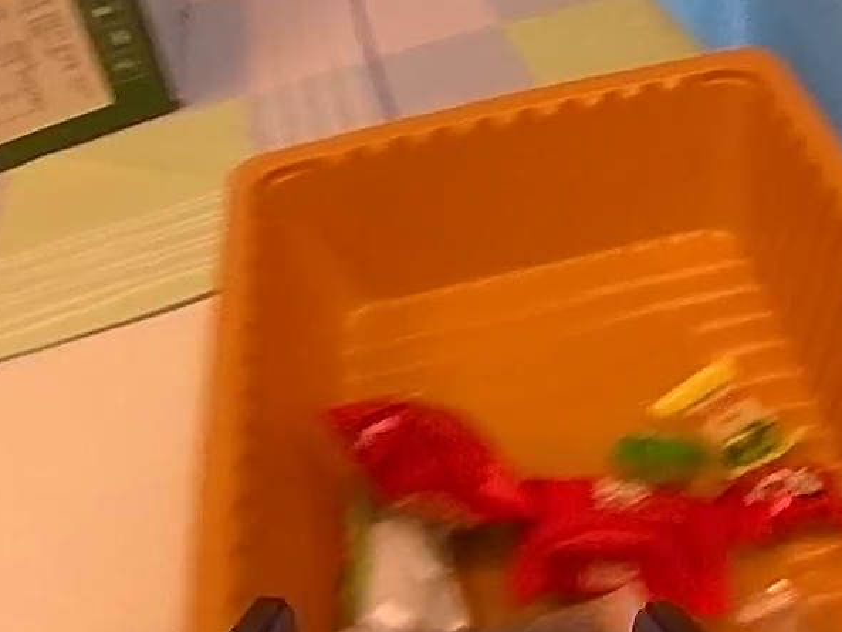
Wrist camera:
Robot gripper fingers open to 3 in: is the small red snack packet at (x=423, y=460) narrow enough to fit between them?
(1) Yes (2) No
1
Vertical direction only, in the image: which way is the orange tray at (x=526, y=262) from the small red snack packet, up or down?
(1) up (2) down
1
